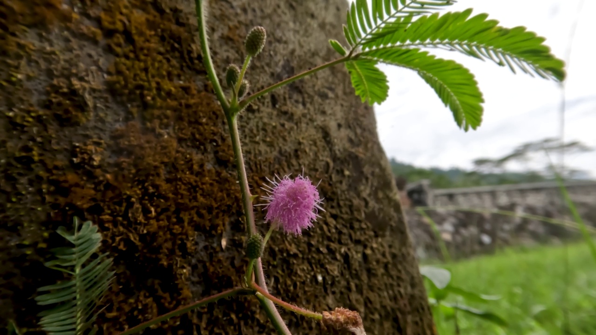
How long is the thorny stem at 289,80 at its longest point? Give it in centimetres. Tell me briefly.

Maybe 3.4 cm.

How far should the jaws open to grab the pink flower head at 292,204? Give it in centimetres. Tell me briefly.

1.7 cm

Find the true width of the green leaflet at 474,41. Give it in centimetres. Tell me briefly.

Approximately 1.2 cm.

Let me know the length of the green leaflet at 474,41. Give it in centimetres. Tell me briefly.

Looks like 5.7 cm.

